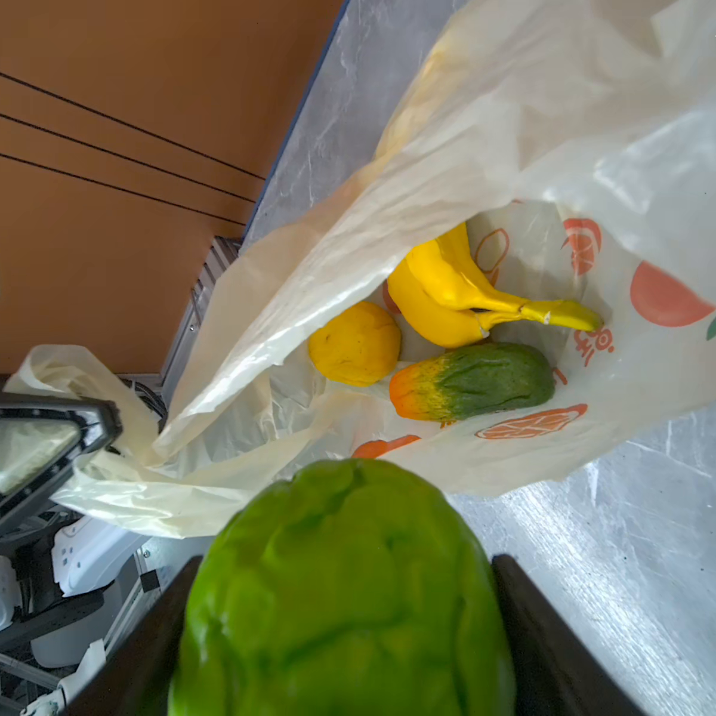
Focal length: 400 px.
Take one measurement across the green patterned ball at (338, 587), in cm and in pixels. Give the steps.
Physical span ~ 5.7 cm
Opposite edges: (193, 587), (495, 587)
Span in pixels = 495 - 193 = 302 px
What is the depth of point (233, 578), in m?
0.069
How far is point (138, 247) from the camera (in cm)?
55.1
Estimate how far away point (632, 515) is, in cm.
24.7
